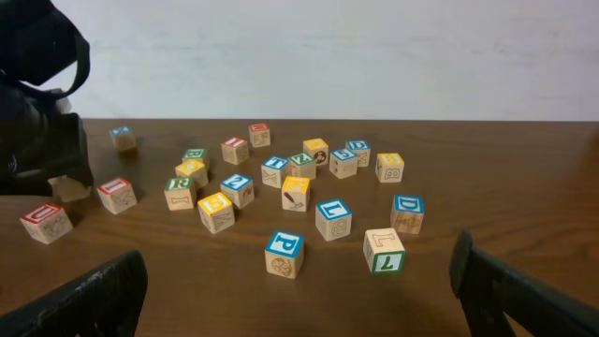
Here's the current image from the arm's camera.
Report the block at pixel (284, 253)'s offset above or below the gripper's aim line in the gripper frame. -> It's 117 mm down.
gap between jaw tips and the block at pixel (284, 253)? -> It's 191 mm.
